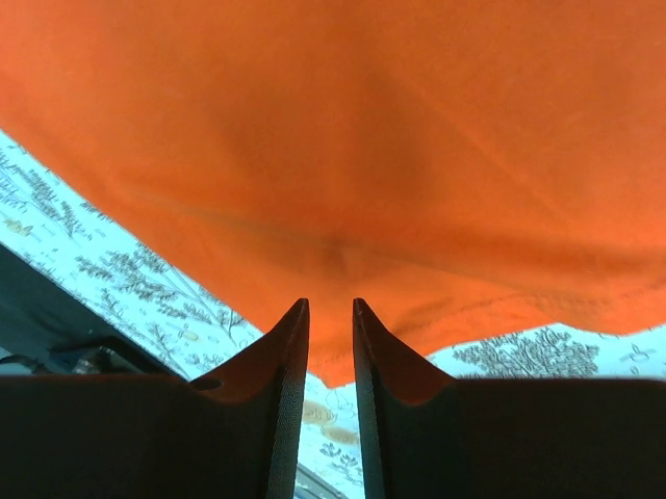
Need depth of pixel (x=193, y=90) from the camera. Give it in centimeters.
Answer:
11.8cm.
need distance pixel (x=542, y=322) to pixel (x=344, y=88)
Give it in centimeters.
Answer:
12.0cm.
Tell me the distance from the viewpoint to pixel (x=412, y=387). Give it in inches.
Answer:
2.8in.
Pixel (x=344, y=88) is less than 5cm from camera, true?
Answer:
No.
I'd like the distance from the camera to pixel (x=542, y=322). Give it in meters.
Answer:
0.162m.
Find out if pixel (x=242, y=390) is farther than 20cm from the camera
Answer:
No.
